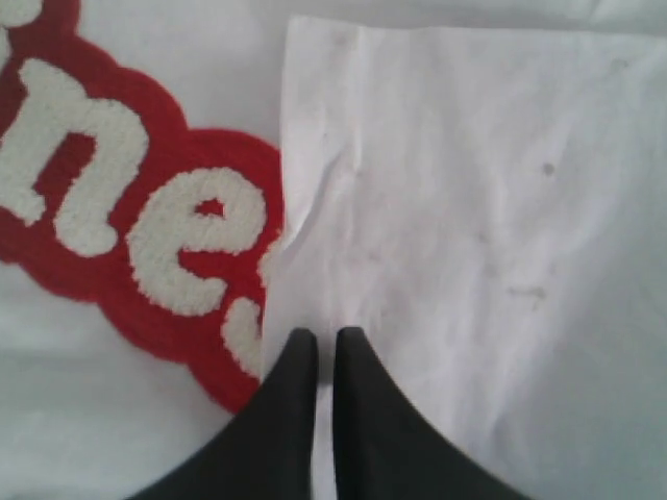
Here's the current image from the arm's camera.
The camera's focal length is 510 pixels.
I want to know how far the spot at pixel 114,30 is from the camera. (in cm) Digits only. 15.1
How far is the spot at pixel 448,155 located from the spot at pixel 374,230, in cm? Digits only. 2.9
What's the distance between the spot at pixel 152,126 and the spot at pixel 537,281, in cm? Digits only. 11.5
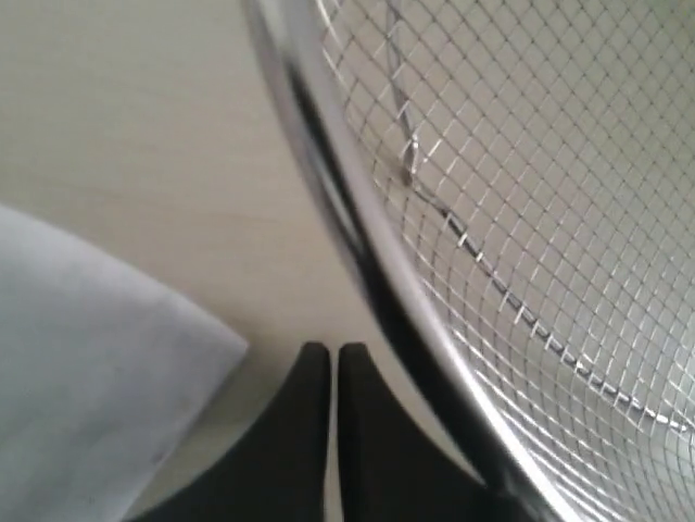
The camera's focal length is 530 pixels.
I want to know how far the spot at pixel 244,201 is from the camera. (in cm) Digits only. 13.7
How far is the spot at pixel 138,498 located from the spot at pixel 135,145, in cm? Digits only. 8.2
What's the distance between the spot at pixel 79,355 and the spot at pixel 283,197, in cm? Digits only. 6.0
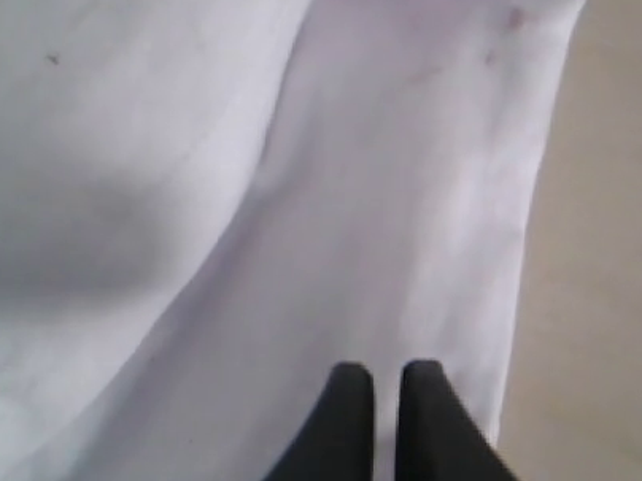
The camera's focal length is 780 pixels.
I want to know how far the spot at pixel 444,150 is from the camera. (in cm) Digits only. 16.8
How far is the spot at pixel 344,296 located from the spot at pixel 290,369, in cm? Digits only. 1.9
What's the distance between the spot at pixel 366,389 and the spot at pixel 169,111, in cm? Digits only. 8.2
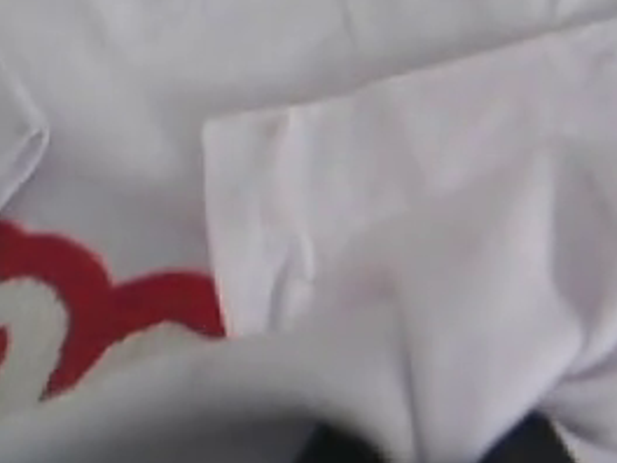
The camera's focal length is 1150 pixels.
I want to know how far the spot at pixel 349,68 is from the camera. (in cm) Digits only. 26.6
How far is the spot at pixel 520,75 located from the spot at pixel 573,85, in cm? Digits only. 1.2
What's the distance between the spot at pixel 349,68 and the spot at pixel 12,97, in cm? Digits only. 8.2
